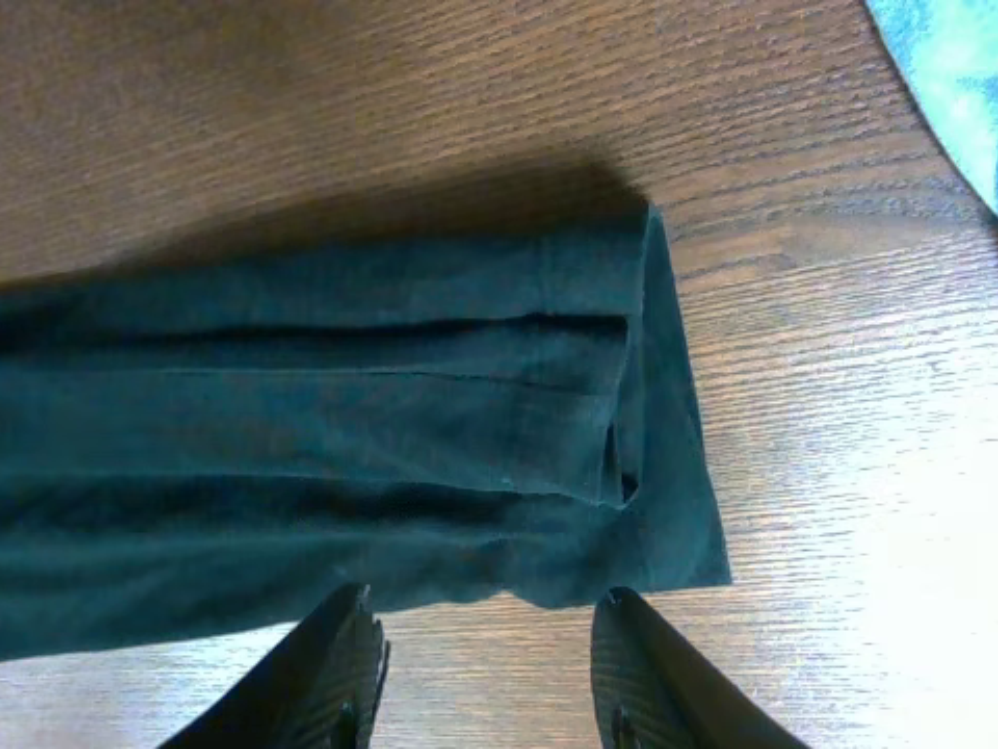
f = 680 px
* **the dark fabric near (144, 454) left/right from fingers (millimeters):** left 109
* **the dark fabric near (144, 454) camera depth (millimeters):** 215
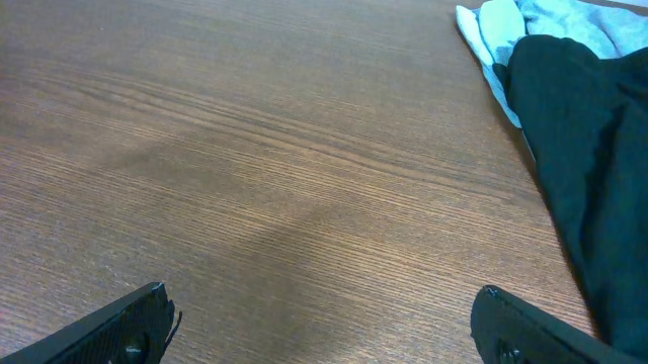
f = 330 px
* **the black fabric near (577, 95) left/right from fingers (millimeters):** right 220
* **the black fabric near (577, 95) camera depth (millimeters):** 281
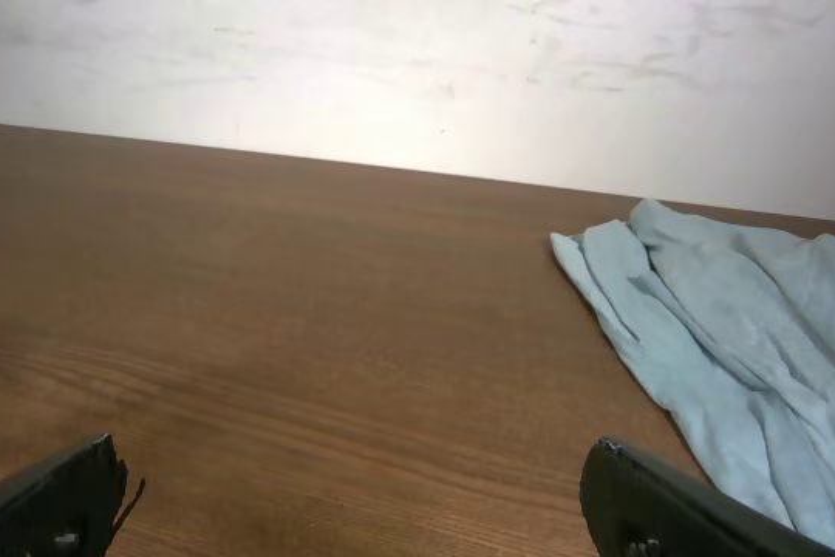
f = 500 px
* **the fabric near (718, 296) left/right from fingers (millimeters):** right 279
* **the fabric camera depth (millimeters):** 381
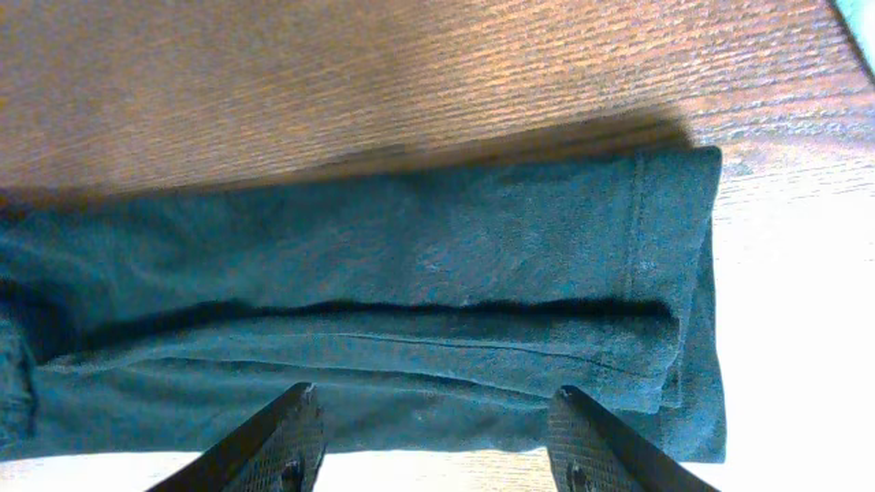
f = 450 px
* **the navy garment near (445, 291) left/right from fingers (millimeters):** right 4
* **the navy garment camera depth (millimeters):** 170
